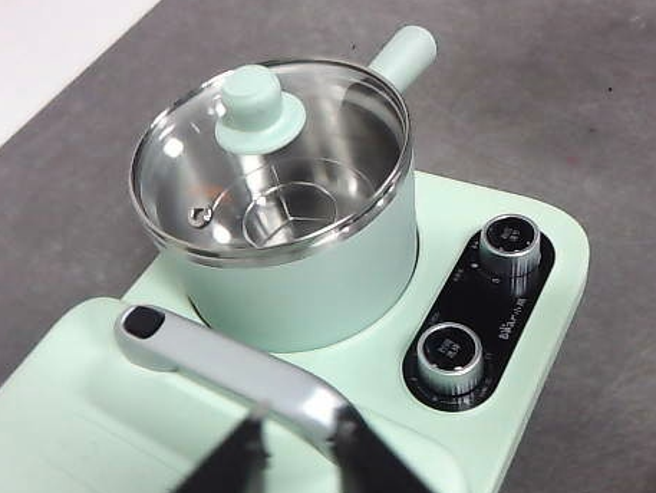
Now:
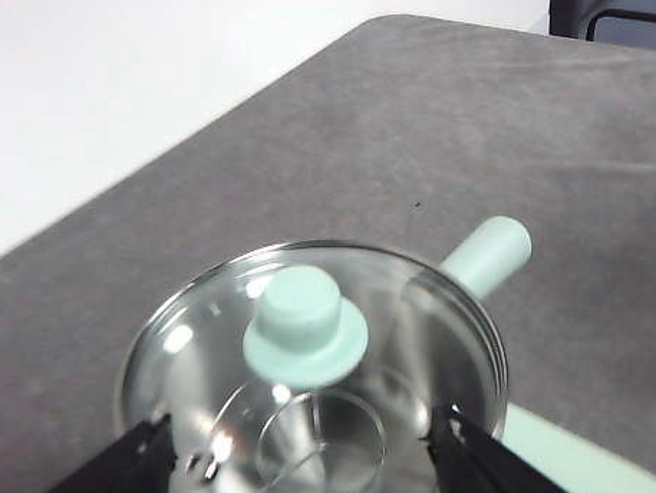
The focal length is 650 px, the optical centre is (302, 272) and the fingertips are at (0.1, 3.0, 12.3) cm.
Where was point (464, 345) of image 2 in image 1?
[380, 118]
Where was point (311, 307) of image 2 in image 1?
[259, 90]
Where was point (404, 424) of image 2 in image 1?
[348, 194]
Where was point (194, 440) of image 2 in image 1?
[194, 203]
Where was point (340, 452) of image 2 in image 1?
[305, 223]
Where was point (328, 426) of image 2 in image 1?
[293, 210]
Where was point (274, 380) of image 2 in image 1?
[240, 152]
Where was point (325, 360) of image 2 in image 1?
[274, 132]
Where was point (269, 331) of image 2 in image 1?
[231, 117]
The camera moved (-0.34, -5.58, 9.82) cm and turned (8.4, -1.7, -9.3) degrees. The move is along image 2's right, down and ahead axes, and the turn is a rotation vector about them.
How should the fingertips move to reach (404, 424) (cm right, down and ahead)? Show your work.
In image 1: (348, 194)
Lens distortion: small
Corrected for the turn = (348, 194) rotated by (-8.4, 1.7, 9.3) degrees = (371, 299)
Shift in y = 299 - 424 = -125 px
Pixels from centre = 299 - 272 = 27 px
Depth = (focal length * move down - pixels from centre * move ahead) / shift = (650 * (-5.58) - 27 * 9.82) / (-125) = (-3627 - 265.14) / (-125) = -3892.14 / (-125) = 31.1 cm
Right of the camera = (x - centre x) * depth / focal length = (404 - 302) * 31.1 / 650 = 4.9 cm
Down from the camera = (y - centre y) * depth / focal length = (424 - 272) * 31.1 / 650 = 7.3 cm
From the fingertips = (right, down, depth) - fingertips = (4.9, 7.3, 31.1) - (0.1, 3.0, 12.3) = (4.8, 4.3, 18.8) cm
Between the fingers? no
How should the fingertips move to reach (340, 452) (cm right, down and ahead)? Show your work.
In image 1: (305, 223)
Lens distortion: small
Corrected for the turn = (305, 223) rotated by (-8.4, 1.7, 9.3) degrees = (324, 321)
Shift in y = 321 - 452 = -131 px
Pixels from centre = 321 - 272 = 49 px
Depth = (focal length * move down - pixels from centre * move ahead) / shift = (650 * (-5.58) - 49 * 9.82) / (-131) = (-3627 - 481.18) / (-131) = -4108.18 / (-131) = 31.4 cm
Right of the camera = (x - centre x) * depth / focal length = (340 - 302) * 31.4 / 650 = 1.8 cm
Down from the camera = (y - centre y) * depth / focal length = (452 - 272) * 31.4 / 650 = 8.7 cm
From the fingertips = (right, down, depth) - fingertips = (1.8, 8.7, 31.4) - (0.1, 3.0, 12.3) = (1.7, 5.7, 19.1) cm
Between the fingers? no
